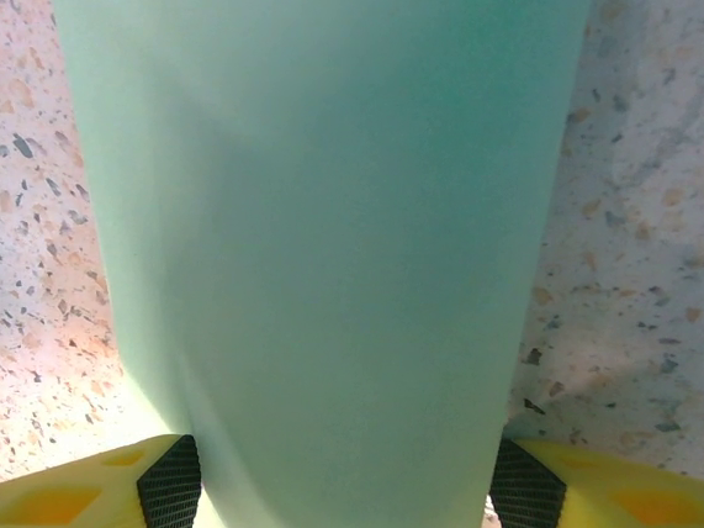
[request] camera to the surface at [582, 402] distance pls
I need it in metres.
[reply] 0.082 m
[request] closer to camera: the surface at [278, 353] or the surface at [0, 465]?
[reply] the surface at [278, 353]
[request] What distance separates the surface at [524, 445] from the camera? I need it in metres.
[reply] 0.082 m
[request] Distance, the surface at [0, 465] to the surface at [157, 334]? I need it in metres.
[reply] 0.090 m
[request] farther from camera: the surface at [539, 358] or the surface at [157, 334]?
[reply] the surface at [157, 334]
[request] What's the depth of the surface at [557, 457] in this frame? I need it in metres.
[reply] 0.077 m
